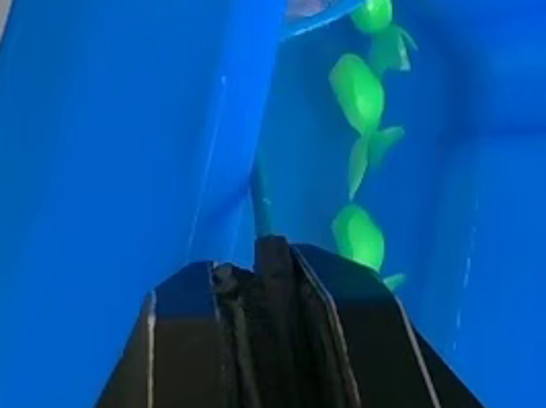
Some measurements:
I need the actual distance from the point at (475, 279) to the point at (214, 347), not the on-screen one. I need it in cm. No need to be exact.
23 cm
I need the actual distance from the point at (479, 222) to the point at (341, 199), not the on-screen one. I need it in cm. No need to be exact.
7 cm
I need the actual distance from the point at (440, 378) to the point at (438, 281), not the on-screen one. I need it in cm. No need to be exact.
22 cm
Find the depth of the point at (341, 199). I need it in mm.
253 mm
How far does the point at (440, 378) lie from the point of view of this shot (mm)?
70 mm
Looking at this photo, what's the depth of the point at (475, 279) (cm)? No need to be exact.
28 cm
